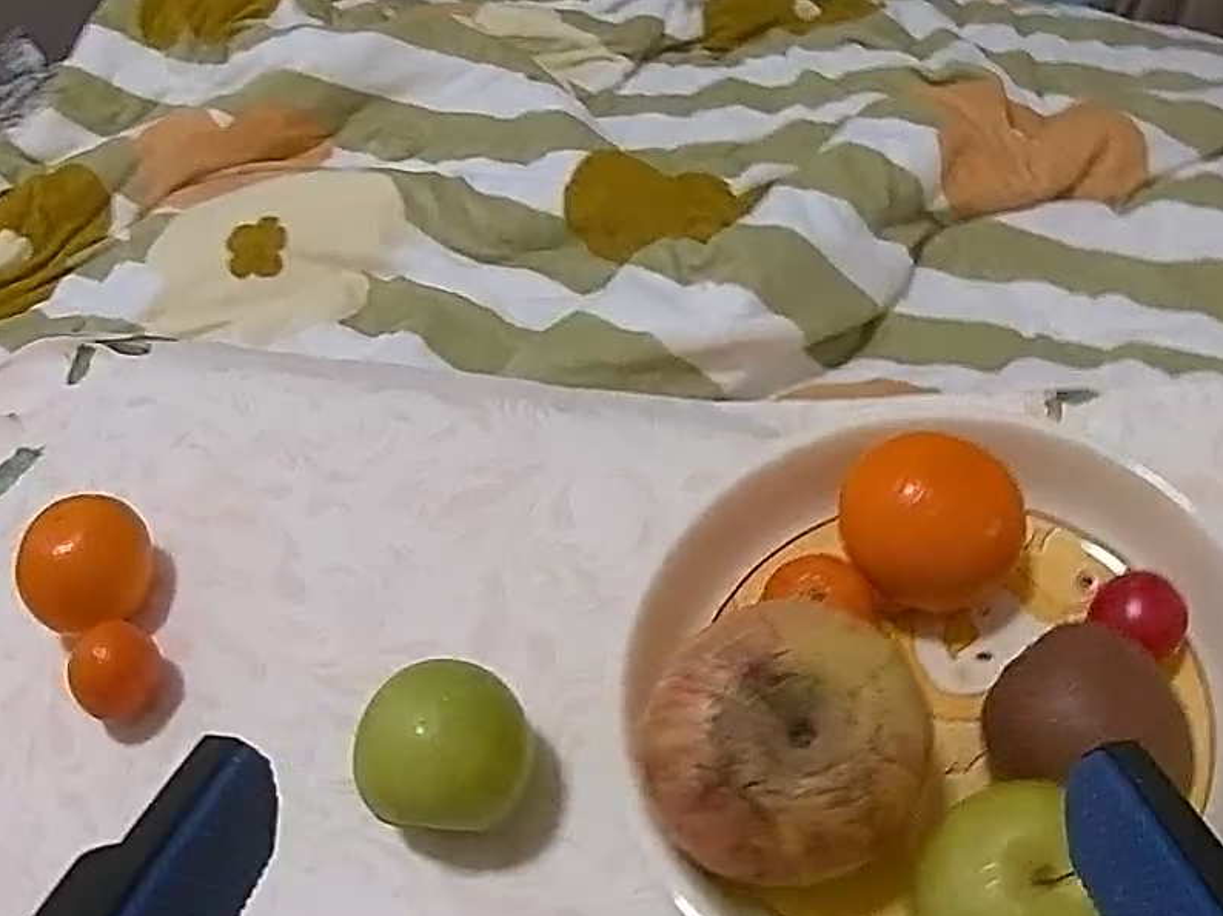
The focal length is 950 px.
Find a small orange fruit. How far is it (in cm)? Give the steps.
Location: (932, 505)
Opposite edges: (865, 452), (997, 584)
Size in pixels = sqrt((997 - 865)^2 + (584 - 452)^2) = 187 px
Real size ≈ 5.6 cm
Depth = focal length * real size / size in pixels = 950 * 5.6 / 187 = 28.4 cm
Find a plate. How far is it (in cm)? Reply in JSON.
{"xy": [1111, 505], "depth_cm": 28.9}
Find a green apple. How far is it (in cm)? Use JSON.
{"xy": [1000, 909], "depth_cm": 18.2}
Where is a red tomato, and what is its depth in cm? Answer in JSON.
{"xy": [1137, 602], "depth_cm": 25.2}
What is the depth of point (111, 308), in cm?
81.6
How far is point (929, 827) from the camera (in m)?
0.244
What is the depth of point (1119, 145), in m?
0.757
